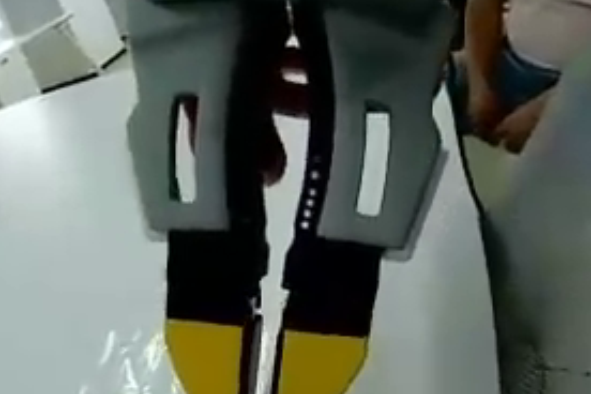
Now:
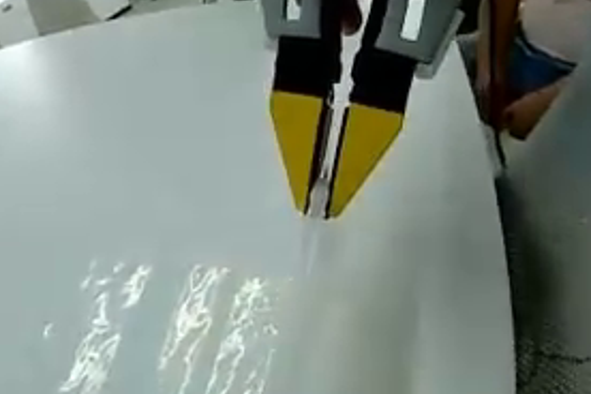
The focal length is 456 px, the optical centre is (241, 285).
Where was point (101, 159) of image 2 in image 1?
[113, 223]
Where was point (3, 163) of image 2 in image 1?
[18, 229]
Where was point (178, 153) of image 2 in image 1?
hidden
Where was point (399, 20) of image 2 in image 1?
moved
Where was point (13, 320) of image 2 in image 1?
[45, 385]
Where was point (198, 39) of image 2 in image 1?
hidden
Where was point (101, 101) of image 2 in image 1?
[107, 162]
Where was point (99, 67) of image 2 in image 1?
[102, 125]
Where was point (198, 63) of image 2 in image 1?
hidden
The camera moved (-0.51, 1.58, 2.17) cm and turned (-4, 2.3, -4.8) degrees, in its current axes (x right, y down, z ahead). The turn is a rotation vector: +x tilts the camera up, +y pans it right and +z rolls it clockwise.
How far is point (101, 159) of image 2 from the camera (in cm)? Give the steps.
Same point in image 1: (113, 223)
Lens distortion: too large to triangulate
Depth by eye ≈ 41.3 cm
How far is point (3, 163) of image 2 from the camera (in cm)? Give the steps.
Same point in image 1: (18, 229)
Lens distortion: too large to triangulate
Depth by eye ≈ 46.4 cm
